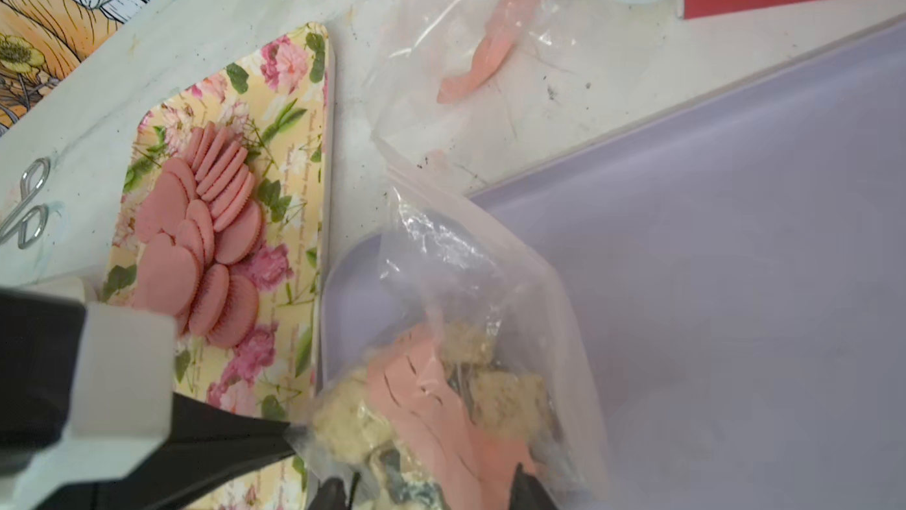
To push the yellow flowered rectangular tray @ (266, 96) off the nearer of the photo's left and right edges, which side of it do I poke, left or right?
Answer: right
Is the claim 'the yellow flowered rectangular tray @ (266, 96) is not on the right side of the photo' correct?
Answer: yes
